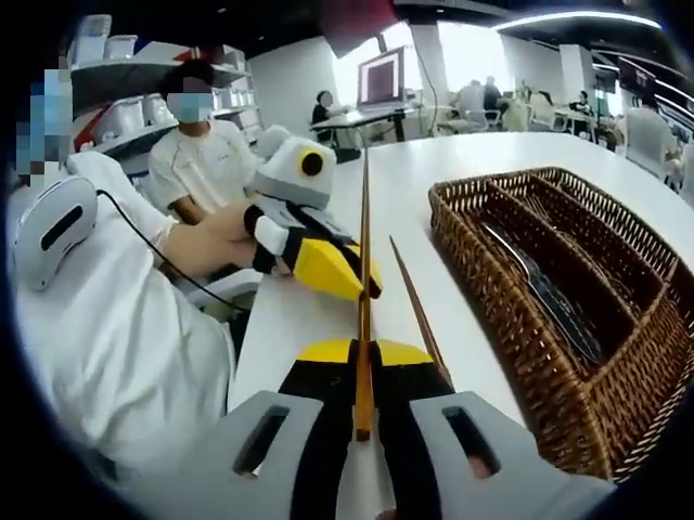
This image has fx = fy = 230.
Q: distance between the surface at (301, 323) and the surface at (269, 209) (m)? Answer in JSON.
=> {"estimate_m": 0.101}
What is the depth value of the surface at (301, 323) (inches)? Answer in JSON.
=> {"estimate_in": 7.4}
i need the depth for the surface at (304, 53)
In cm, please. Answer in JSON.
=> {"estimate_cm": 282.5}
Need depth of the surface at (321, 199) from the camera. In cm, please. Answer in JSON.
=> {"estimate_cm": 22.2}
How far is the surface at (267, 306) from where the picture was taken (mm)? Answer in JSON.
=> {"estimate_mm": 213}
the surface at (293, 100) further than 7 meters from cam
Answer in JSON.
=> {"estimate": false}
